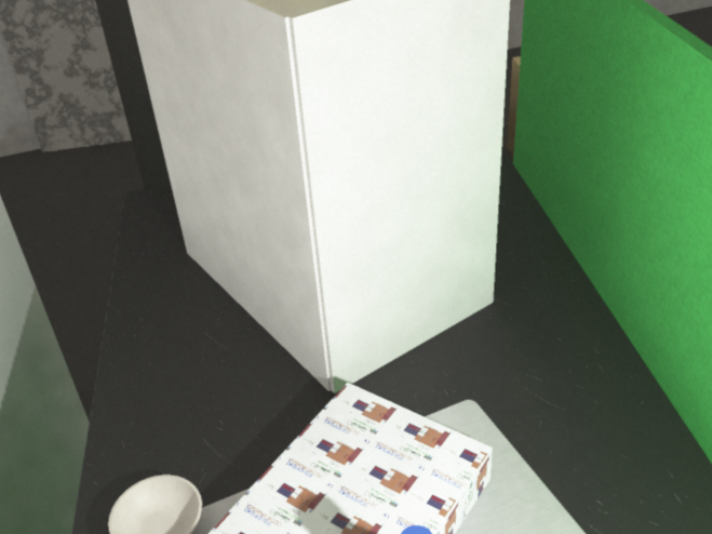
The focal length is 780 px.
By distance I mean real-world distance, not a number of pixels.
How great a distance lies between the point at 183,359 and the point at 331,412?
0.285 meters

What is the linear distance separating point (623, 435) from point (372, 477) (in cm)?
32.7

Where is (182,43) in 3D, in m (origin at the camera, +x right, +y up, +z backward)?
(-0.219, 0.281, -0.977)

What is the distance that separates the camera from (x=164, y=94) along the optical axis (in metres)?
1.104

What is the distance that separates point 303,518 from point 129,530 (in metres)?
0.212

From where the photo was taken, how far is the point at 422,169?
3.110ft

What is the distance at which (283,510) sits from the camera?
2.725 ft

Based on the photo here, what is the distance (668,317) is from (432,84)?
46.1cm

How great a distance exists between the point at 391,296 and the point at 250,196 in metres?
0.226

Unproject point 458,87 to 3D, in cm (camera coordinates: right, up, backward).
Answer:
(12.1, 21.2, -92.0)

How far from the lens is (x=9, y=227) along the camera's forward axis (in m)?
1.509

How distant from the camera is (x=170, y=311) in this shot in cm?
120.5

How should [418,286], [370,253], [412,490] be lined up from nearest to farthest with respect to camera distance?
[412,490] < [370,253] < [418,286]

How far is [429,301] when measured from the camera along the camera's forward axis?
1.079 m

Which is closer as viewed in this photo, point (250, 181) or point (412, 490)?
point (412, 490)

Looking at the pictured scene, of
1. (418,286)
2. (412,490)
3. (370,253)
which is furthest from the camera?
(418,286)

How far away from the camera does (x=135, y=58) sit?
1750 mm

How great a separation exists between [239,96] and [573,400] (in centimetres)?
56.6

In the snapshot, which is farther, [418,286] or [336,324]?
[418,286]

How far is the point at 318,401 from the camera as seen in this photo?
1035 millimetres

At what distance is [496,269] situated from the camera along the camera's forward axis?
124.0 cm

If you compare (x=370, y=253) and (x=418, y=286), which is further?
(x=418, y=286)

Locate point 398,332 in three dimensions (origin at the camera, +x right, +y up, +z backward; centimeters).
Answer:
(5.8, -8.9, -106.8)
